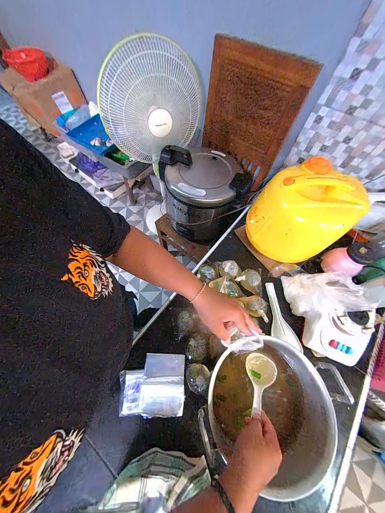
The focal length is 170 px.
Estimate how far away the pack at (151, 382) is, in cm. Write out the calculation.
Edge pixels: (120, 385), (184, 385)
True size ≈ 18.0 cm
Apparent size = 184 − 120 = 64 px
Depth = focal length × true size ÷ apparent size = 170 × 18.0 ÷ 64 = 47.8 cm
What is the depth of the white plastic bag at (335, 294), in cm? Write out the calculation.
Edge pixels: (285, 298), (366, 289)
True size ≈ 25.4 cm
Apparent size = √((366 − 285)² + (298 − 289)²) = 81 px
Depth = focal length × true size ÷ apparent size = 170 × 25.4 ÷ 81 = 53.3 cm
